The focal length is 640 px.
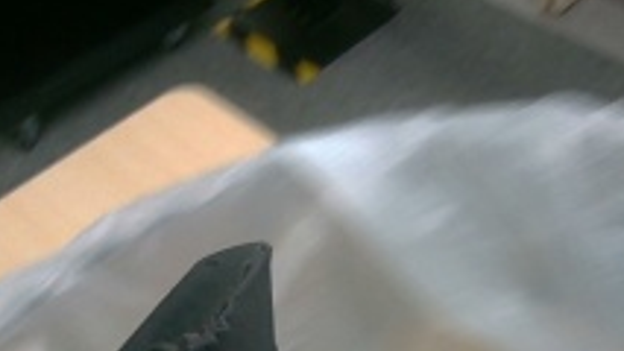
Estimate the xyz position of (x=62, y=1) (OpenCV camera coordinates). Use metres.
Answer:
(-0.478, -0.336, 1.361)

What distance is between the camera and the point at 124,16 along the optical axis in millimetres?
1487

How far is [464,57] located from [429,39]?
102mm

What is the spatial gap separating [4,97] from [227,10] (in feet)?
1.922

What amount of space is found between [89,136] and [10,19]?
11.28 inches

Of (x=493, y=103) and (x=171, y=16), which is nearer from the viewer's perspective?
(x=493, y=103)

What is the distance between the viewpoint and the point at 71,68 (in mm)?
1456

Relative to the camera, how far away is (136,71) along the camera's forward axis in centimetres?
160.9

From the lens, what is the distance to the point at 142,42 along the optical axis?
1558 mm

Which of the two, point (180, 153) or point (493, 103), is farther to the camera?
point (493, 103)

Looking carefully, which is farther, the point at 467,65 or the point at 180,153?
the point at 467,65

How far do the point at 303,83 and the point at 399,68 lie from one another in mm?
224

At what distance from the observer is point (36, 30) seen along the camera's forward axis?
4.446 ft

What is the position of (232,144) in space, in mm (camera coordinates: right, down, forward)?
(-56, -21, 485)

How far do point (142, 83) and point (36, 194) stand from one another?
3.764 ft

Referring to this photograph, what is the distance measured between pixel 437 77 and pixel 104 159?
1.075m

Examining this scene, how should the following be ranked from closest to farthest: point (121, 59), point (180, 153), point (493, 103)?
point (180, 153) < point (493, 103) < point (121, 59)

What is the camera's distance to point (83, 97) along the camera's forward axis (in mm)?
1573

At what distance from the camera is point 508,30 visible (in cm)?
153.2

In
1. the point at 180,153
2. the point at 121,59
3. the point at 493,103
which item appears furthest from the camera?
the point at 121,59

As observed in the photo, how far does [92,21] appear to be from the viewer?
143.7cm

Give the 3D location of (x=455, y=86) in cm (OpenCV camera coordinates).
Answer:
(32.4, -19.9, 142.3)

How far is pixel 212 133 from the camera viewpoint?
1.626ft
